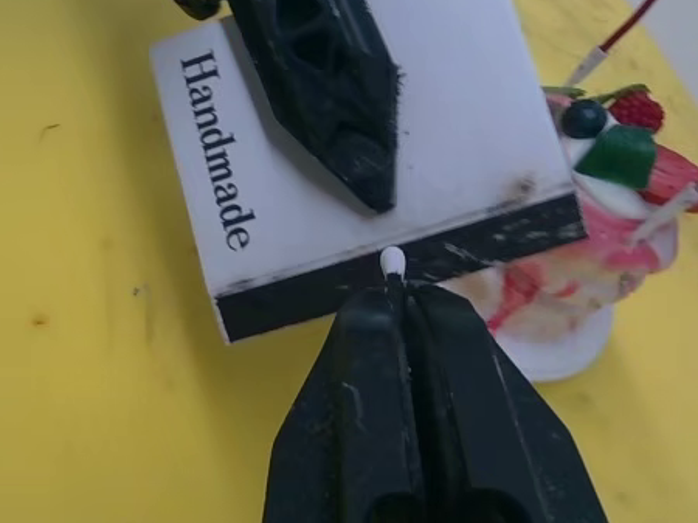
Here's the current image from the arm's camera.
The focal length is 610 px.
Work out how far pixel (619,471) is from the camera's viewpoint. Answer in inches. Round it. 9 inches
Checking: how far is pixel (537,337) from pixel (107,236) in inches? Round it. 6 inches
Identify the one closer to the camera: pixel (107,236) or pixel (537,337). Pixel (107,236)
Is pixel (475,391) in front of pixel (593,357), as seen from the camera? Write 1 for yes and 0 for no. 1
